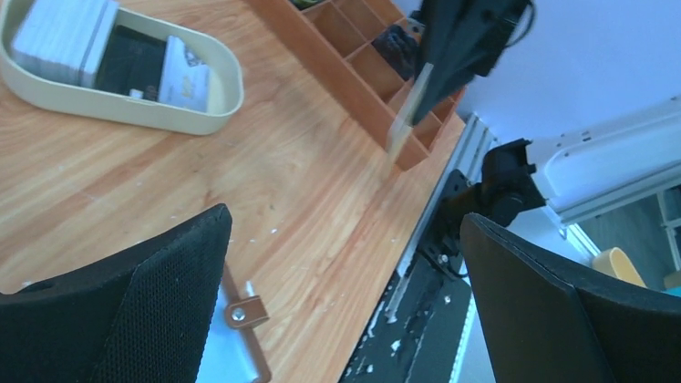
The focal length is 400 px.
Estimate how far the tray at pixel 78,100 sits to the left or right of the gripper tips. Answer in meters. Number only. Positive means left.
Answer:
0.214
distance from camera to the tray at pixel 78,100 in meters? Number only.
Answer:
0.307
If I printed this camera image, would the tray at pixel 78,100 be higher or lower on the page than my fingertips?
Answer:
higher
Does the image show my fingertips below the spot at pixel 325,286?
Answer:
no
